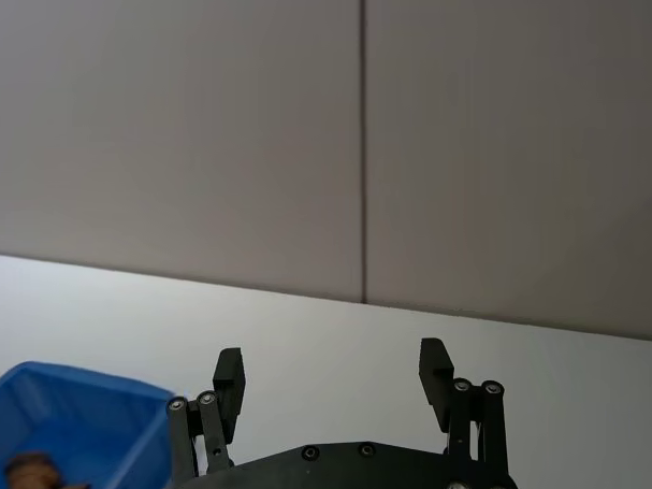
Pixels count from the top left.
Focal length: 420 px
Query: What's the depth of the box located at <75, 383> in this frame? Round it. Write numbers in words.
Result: Thirty-eight centimetres
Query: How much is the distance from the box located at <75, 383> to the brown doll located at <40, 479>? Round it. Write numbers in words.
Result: Eight centimetres
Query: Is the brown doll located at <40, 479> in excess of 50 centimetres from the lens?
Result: No
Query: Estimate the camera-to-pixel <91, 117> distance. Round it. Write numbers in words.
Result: Fifty-six centimetres
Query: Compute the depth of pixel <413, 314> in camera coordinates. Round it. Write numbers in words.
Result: Fifty-five centimetres
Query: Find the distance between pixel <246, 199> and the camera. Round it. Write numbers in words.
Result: Fifty-six centimetres
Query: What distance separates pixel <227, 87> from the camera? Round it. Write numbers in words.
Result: Forty-nine centimetres
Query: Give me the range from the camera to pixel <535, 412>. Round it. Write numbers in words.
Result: Forty-one centimetres
